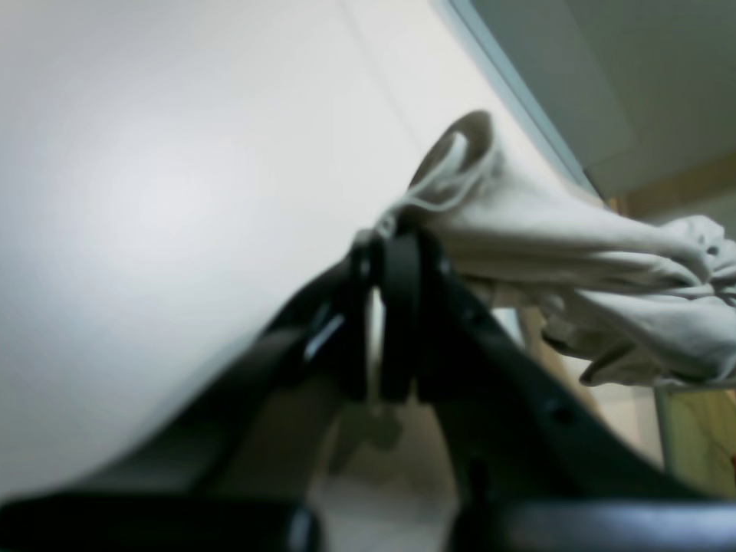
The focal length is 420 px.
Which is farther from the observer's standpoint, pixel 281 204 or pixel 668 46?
pixel 668 46

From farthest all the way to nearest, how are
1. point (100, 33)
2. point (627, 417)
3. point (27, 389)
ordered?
point (627, 417) > point (100, 33) > point (27, 389)

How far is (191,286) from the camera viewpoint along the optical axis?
0.727 ft

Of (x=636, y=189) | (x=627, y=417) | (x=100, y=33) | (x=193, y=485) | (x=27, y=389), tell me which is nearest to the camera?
(x=193, y=485)

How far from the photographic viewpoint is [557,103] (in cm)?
69.7

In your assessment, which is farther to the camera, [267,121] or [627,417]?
[627,417]

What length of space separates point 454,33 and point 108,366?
542mm

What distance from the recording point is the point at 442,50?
0.49m

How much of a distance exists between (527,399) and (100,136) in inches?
9.32

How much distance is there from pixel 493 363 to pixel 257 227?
0.21 m

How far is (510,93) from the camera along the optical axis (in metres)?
0.59

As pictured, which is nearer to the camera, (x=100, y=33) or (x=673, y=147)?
(x=100, y=33)

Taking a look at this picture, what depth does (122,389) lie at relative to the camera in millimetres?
189

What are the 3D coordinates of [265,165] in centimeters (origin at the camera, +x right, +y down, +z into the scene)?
(-6.6, -7.2, 27.5)

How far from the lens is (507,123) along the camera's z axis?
557mm

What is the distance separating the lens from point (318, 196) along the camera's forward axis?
0.973 ft

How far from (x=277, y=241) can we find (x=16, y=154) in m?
0.13

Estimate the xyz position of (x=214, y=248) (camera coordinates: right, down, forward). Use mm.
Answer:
(-85, -16, 236)

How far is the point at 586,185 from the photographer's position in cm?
70.4

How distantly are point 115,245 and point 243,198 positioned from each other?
3.03 inches

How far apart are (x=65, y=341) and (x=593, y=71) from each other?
0.76 meters

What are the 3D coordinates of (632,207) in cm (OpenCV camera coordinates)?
(54.9, -14.2, 83.8)

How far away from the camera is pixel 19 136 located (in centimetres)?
19.3
